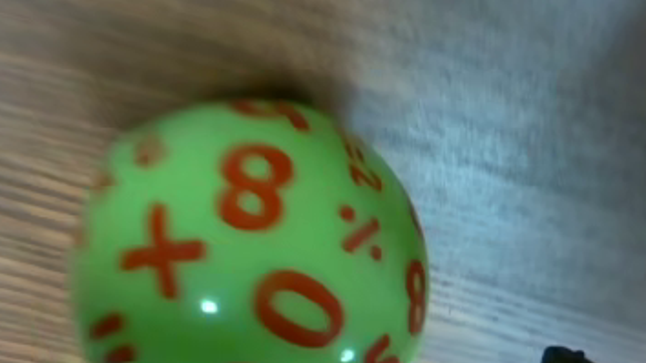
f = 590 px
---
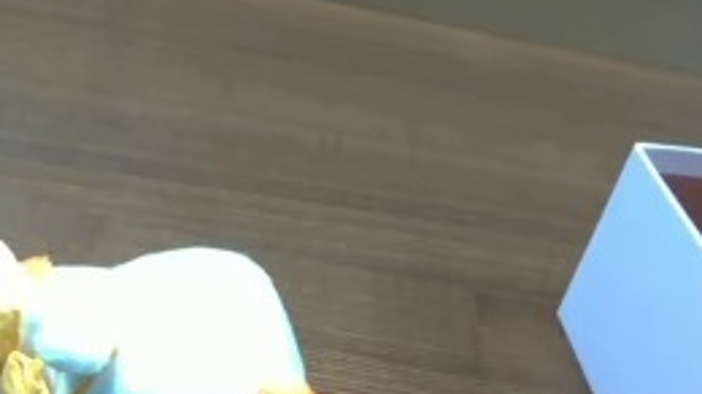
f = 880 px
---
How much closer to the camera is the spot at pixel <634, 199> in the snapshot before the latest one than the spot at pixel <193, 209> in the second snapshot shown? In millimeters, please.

245

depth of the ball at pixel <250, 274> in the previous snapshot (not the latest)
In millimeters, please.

80

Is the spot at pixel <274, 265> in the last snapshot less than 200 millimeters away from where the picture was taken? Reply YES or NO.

NO

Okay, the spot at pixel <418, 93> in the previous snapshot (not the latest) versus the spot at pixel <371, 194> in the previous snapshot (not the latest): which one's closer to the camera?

spot at pixel <371, 194> in the previous snapshot (not the latest)

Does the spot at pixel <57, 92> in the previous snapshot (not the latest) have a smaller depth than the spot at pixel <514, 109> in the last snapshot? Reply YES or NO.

YES

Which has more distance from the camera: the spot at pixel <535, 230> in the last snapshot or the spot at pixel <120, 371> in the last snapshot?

spot at pixel <535, 230> in the last snapshot

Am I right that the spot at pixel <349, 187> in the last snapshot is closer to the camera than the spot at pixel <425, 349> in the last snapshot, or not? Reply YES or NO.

NO

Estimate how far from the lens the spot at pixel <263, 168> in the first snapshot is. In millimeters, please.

86

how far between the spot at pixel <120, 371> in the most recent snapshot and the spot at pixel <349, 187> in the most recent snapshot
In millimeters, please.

215

